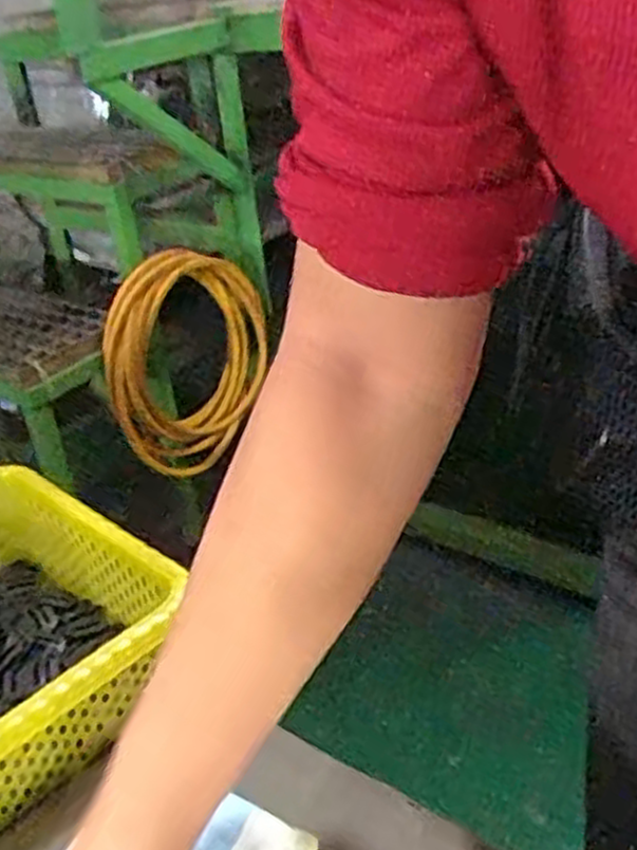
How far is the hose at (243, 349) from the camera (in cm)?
146.9
